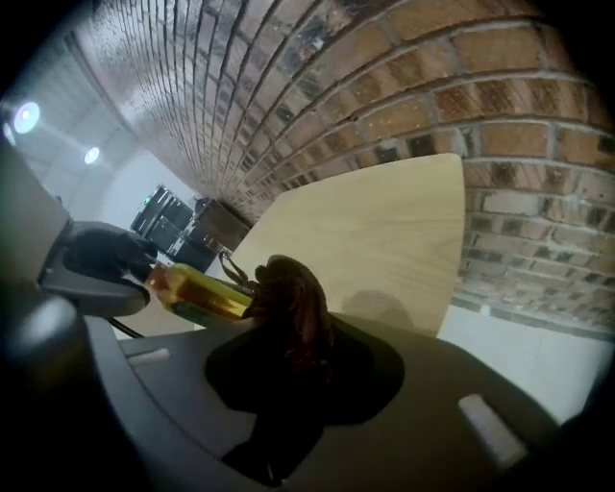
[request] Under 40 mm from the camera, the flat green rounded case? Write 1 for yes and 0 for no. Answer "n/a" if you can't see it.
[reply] n/a
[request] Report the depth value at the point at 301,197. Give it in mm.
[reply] 430 mm
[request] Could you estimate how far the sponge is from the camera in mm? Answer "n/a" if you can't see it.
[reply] n/a
